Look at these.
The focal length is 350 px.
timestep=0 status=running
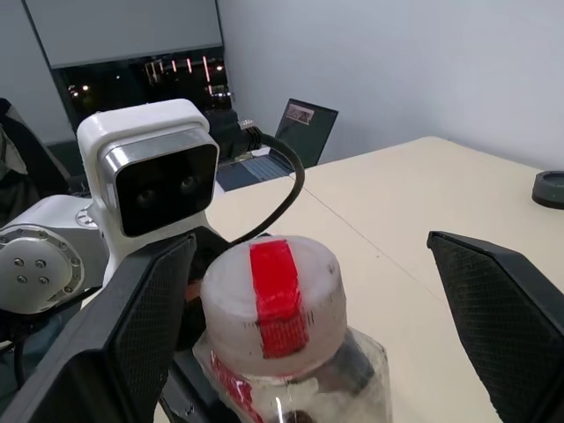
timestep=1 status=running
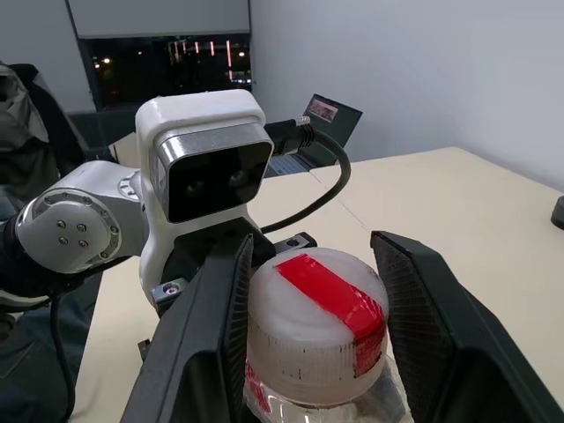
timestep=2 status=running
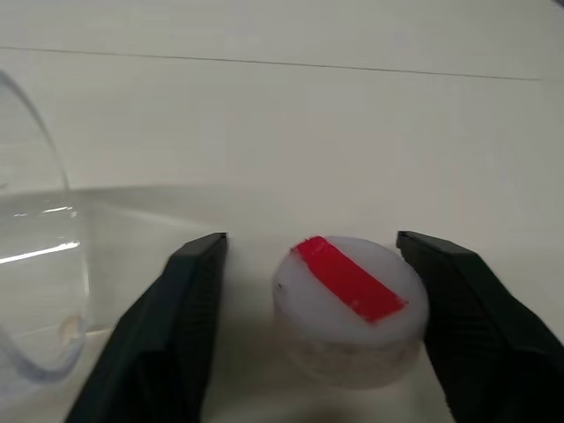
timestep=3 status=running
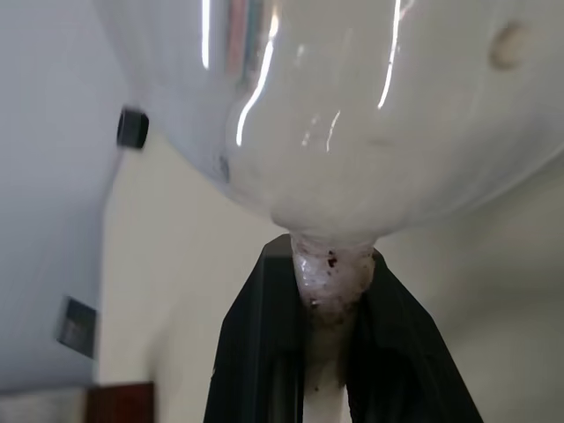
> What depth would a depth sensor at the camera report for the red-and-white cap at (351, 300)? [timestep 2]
Roughly 3 in
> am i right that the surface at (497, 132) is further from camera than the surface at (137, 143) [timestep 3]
No
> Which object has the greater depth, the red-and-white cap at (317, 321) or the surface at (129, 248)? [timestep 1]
The surface at (129, 248)
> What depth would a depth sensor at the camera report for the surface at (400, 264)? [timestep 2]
Roughly 3 in
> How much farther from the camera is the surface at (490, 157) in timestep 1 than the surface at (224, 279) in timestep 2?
26 in
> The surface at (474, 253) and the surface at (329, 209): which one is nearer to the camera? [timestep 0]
The surface at (474, 253)
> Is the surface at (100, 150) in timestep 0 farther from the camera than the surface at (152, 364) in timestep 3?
No
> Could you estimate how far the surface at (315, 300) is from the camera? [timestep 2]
Roughly 3 in
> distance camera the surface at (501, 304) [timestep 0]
Roughly 3 in
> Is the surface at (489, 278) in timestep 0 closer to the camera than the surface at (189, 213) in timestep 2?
Yes
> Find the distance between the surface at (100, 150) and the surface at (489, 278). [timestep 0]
Roughly 5 in
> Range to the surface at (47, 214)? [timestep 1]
Roughly 8 in
